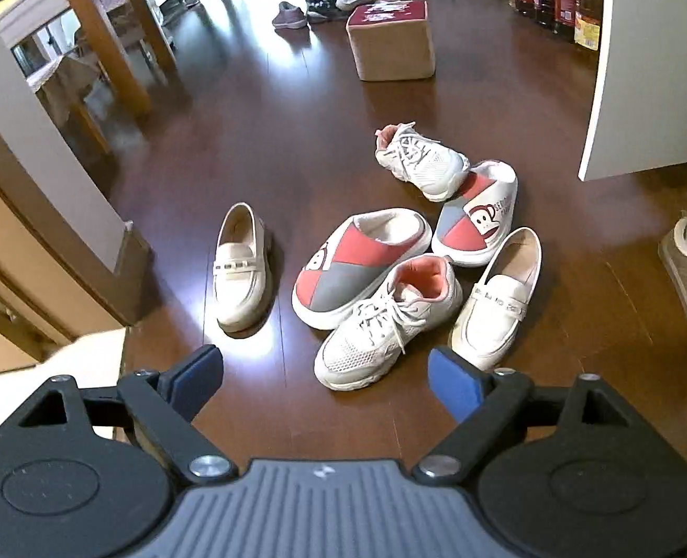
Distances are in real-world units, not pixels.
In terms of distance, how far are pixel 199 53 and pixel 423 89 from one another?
123.7 cm

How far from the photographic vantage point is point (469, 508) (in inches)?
2.03

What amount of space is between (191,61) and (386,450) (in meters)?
1.801

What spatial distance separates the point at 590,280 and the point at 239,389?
59.6 centimetres

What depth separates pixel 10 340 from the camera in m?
0.572

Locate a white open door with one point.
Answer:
[650, 49]

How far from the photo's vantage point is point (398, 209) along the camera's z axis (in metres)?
0.733

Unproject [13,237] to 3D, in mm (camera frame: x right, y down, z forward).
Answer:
(-517, -57, 455)

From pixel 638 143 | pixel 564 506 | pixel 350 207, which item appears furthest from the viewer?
pixel 350 207

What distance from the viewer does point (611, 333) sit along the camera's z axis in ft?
1.659

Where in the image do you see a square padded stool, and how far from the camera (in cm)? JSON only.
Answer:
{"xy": [391, 41], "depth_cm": 94.0}

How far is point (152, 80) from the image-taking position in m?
1.518

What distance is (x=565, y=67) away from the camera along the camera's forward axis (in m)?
0.966

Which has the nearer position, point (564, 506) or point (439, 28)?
point (564, 506)

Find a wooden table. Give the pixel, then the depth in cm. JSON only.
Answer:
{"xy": [101, 34], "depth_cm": 104.1}

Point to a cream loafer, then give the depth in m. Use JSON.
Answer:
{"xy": [499, 300], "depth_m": 0.510}

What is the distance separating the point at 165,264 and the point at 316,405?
1.480ft

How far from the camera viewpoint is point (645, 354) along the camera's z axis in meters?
0.471

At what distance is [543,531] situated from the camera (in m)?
0.043

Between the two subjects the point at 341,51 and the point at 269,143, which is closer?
the point at 269,143

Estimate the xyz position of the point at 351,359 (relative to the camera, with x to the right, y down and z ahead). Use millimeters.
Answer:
(11, 107, 517)
